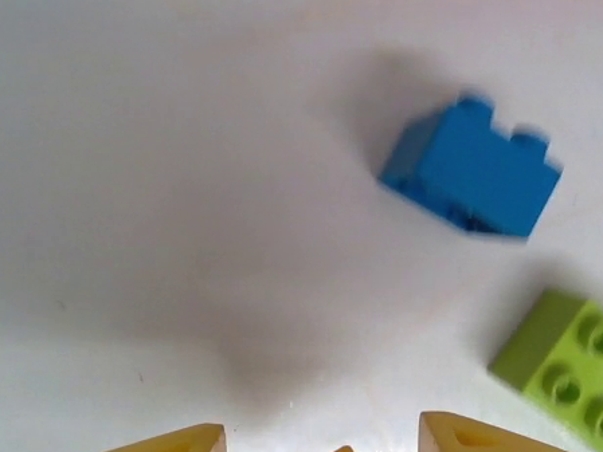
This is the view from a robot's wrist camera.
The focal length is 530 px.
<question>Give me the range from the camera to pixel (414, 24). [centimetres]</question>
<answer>About 14.7cm</answer>
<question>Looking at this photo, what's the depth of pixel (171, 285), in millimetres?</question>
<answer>About 141mm</answer>
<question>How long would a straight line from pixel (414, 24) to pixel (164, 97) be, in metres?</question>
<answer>About 0.071m</answer>
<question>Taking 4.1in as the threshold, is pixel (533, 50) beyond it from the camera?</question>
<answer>Yes</answer>
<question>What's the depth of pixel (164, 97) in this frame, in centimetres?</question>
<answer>About 13.9cm</answer>
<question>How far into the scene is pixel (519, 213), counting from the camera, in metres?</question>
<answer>About 0.119m</answer>
